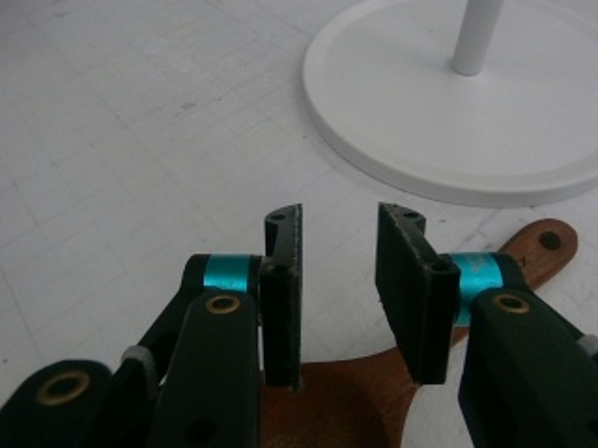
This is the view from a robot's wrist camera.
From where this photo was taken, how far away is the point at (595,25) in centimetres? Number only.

27.1

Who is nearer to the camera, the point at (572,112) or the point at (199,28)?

point at (572,112)

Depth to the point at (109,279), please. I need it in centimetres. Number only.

19.3

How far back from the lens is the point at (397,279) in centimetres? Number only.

9.1

